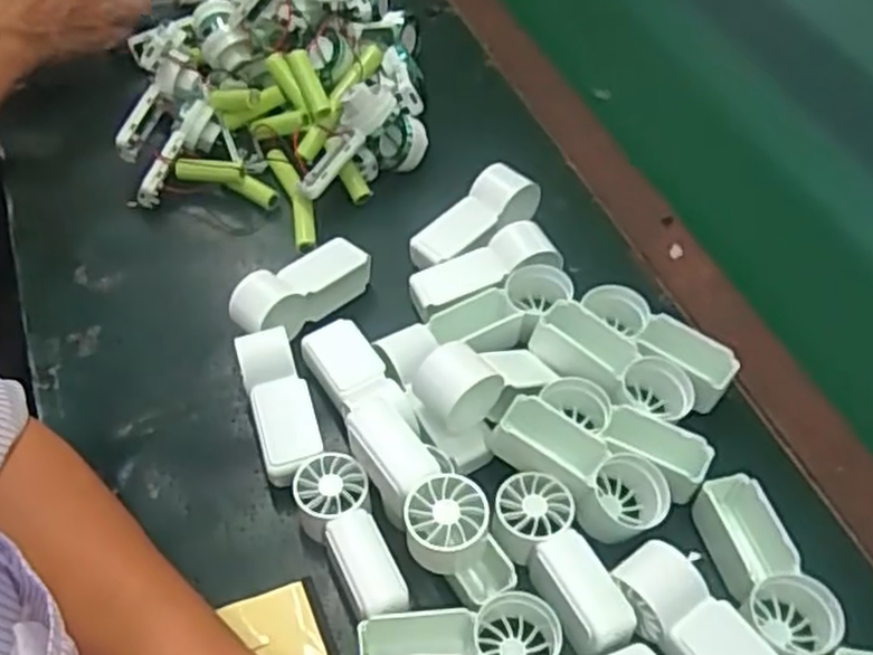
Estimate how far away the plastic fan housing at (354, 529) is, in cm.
42.9
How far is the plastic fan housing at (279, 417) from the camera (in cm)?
47.4
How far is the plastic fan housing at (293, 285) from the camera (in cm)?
52.1
